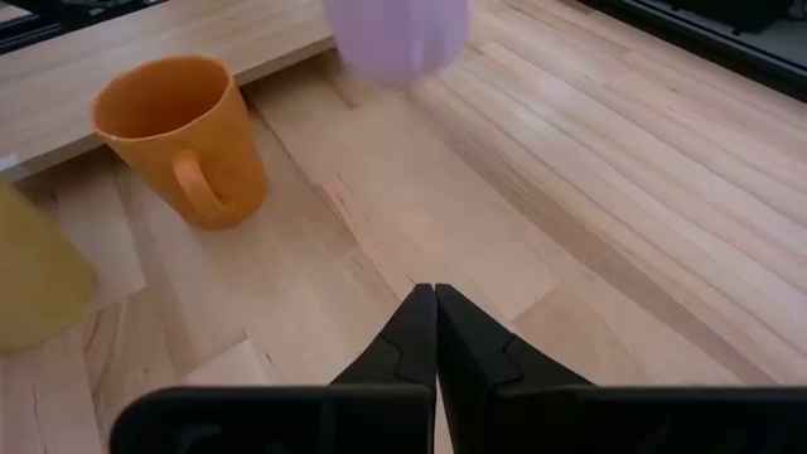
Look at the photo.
What gripper opening do I need for the orange mug (m)?
=> 0.079
